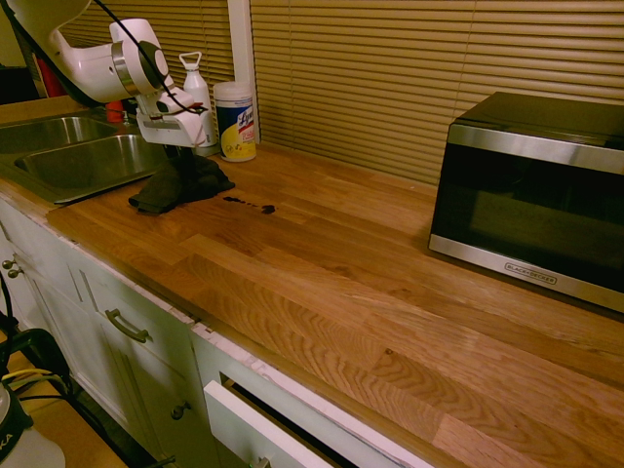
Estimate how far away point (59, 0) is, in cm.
48.9
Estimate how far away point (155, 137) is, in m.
0.90
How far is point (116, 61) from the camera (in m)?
0.68
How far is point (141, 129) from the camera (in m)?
0.92
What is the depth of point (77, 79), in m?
0.67
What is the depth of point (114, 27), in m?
0.73
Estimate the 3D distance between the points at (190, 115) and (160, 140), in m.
0.13
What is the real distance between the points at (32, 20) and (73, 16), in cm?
5.8
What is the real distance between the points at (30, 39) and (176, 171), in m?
0.40
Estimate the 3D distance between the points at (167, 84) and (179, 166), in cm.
20.1
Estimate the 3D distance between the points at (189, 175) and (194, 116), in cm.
15.1
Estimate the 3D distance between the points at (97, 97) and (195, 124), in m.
0.18
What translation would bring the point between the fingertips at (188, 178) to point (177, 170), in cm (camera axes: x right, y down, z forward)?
-2.5, -2.1, -0.4
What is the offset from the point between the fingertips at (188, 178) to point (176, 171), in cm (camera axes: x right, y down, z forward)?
-2.7, -1.8, -0.5
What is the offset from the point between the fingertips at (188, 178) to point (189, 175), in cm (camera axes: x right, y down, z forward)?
1.3, -0.4, -3.4
